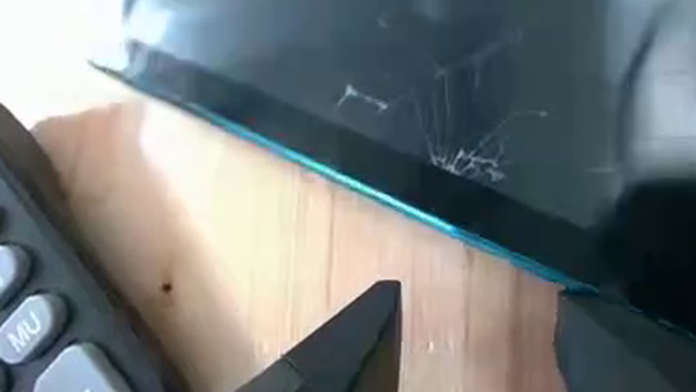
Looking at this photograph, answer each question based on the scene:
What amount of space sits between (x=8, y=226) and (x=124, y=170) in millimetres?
30

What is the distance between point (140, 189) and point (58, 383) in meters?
0.050

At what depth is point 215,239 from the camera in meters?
0.147

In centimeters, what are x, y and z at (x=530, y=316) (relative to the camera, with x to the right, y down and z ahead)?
(3.5, 2.3, 11.1)

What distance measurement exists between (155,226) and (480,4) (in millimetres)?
94

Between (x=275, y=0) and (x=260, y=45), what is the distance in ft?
0.034

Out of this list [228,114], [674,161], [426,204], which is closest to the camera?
[674,161]

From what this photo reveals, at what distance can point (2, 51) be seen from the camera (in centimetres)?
19.5

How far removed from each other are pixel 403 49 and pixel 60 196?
9.8 centimetres

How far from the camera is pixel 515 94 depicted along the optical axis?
113mm

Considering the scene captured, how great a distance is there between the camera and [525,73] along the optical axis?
11.3 centimetres

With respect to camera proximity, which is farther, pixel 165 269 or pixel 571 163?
pixel 165 269

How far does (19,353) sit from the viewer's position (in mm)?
137

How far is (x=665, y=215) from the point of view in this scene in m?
0.098

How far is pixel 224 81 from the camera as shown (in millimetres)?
142

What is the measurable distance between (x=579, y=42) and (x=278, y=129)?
0.065 meters

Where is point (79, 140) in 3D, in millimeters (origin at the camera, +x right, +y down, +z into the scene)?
(-72, -15, 173)

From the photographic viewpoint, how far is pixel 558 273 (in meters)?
0.105

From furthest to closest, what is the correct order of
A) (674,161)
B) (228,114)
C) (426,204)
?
(228,114) > (426,204) > (674,161)

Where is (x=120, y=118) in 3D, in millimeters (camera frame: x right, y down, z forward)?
(-59, -20, 168)

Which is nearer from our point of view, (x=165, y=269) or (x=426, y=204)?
(x=426, y=204)

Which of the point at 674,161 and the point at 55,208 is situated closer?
the point at 674,161

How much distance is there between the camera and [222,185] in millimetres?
149
